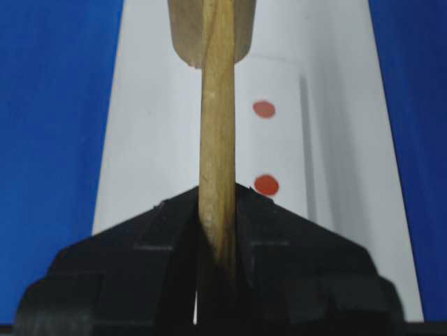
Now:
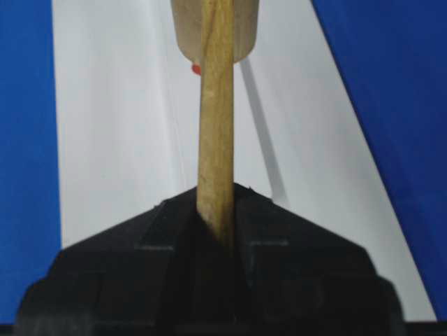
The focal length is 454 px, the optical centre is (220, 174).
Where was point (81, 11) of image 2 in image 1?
[144, 78]
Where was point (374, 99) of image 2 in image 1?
[438, 256]
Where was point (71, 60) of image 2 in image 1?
[123, 137]
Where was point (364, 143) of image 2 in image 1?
[419, 310]
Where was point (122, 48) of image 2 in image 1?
[181, 135]
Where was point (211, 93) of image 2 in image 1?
moved
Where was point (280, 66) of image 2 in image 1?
[346, 193]
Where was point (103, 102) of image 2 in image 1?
[149, 198]
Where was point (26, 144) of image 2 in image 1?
[55, 231]
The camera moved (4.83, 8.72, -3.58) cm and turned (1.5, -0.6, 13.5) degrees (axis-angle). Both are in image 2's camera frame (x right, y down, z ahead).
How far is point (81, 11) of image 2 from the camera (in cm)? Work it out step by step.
Match in image 1: (144, 78)
Lens distortion: small
Corrected for the turn = (144, 78) rotated by (-1.5, 0.6, -13.5) degrees = (130, 110)
Disparity in y = 110 - 11 = 99 px
Pixels from centre = 110 - 174 = -64 px
Depth = (focal length · move down - pixels from centre · move ahead) / disparity = (454 · 8.72 - (-64) · (-3.58)) / 99 = (3958.88 - 229.12) / 99 = 3729.76 / 99 = 37.7 cm
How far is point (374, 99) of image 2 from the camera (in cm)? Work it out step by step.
Match in image 1: (438, 256)
Lens distortion: small
Corrected for the turn = (438, 256) rotated by (-1.5, 0.6, -13.5) degrees = (459, 214)
Disparity in y = 214 - 99 = 115 px
Pixels from centre = 214 - 174 = 40 px
Depth = (focal length · move down - pixels from centre · move ahead) / disparity = (454 · 8.72 - 40 · (-3.58)) / 115 = (3958.88 - (-143.2)) / 115 = 4102.08 / 115 = 35.7 cm
